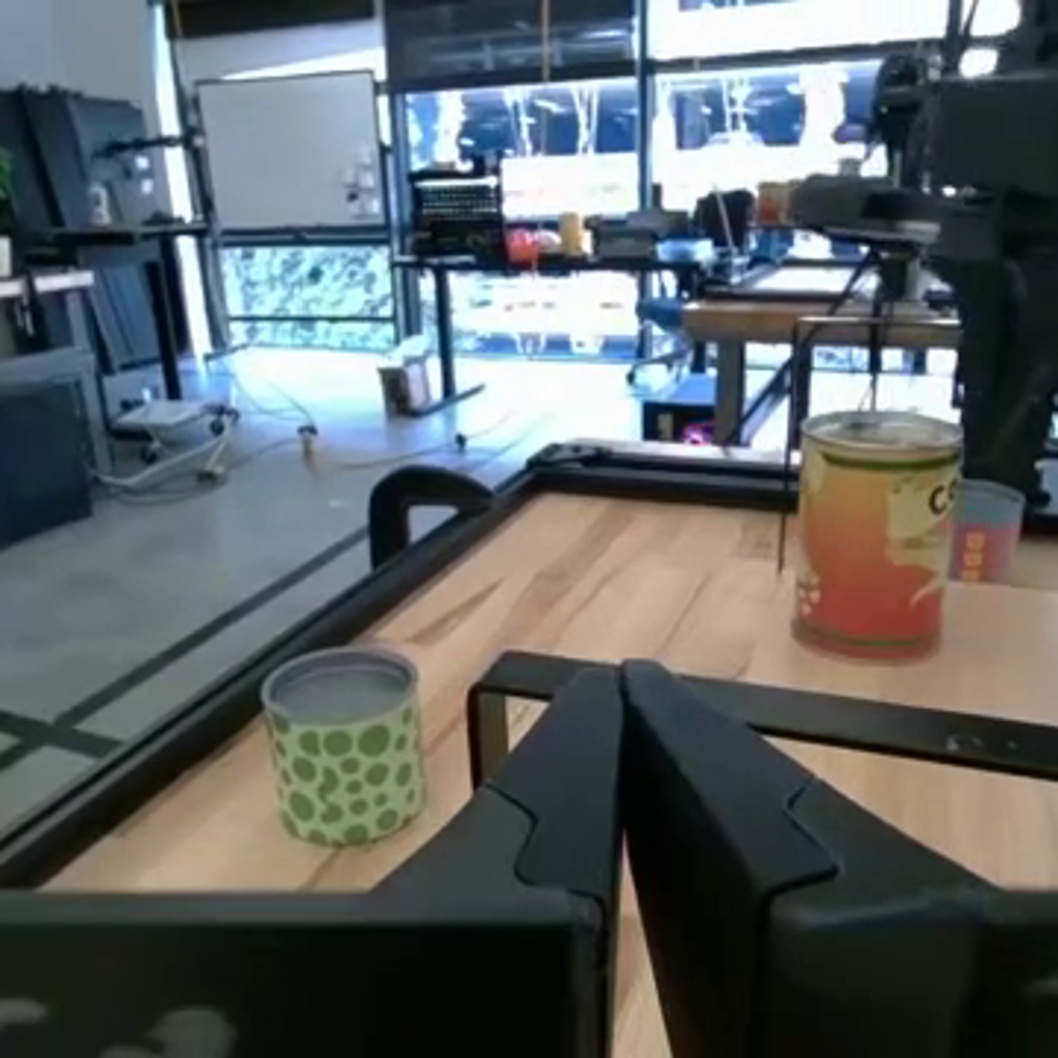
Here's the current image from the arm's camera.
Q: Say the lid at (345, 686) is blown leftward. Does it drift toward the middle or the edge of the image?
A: The edge.
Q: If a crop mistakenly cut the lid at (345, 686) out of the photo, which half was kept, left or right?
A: Right.
